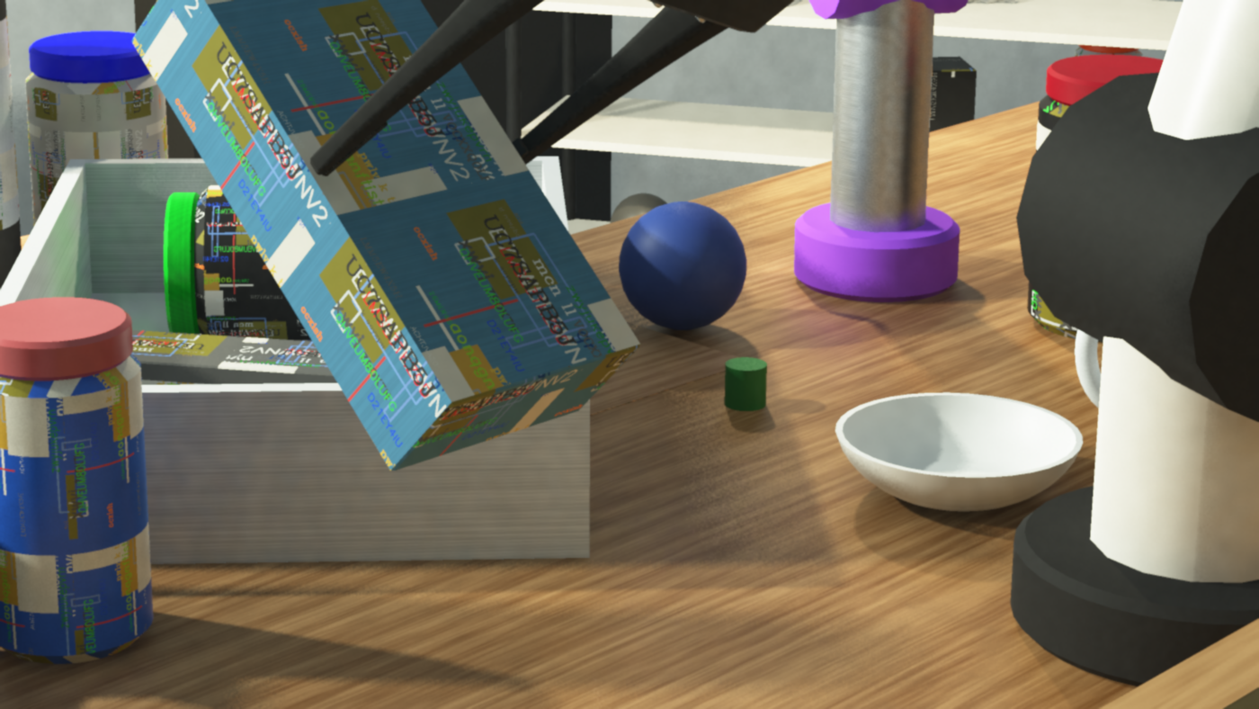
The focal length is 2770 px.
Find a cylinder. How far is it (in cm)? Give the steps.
Pixel: (745, 383)
Endpoints: (745, 357), (745, 410)
Span in pixels = 410 - 357 = 53 px
Physical span ≈ 2.6 cm
Distance from the camera = focal length × physical span / span in pixels = 2770 × 2.6 / 53 = 135.9 cm
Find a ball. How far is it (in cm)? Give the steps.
Pixel: (683, 265)
Endpoints: (667, 203), (698, 327)
Span in pixels = √((698 - 667)² + (327 - 203)²) = 128 px
Physical span ≈ 6.6 cm
Distance from the camera = focal length × physical span / span in pixels = 2770 × 6.6 / 128 = 142.8 cm
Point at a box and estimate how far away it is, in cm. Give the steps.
Pixel: (397, 227)
Endpoints: (267, 266), (500, 125)
Span in pixels = √((500 - 267)² + (266 - 125)²) = 272 px
Physical span ≈ 9.4 cm
Distance from the camera = focal length × physical span / span in pixels = 2770 × 9.4 / 272 = 95.7 cm
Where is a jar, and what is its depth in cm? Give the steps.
Pixel: (71, 482)
Endpoints: (76, 298), (76, 662)
Span in pixels = 662 - 298 = 364 px
Physical span ≈ 13.8 cm
Distance from the camera = focal length × physical span / span in pixels = 2770 × 13.8 / 364 = 105.0 cm
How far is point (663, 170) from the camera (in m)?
4.436
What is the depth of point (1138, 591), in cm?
103.9
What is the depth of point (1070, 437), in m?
1.227
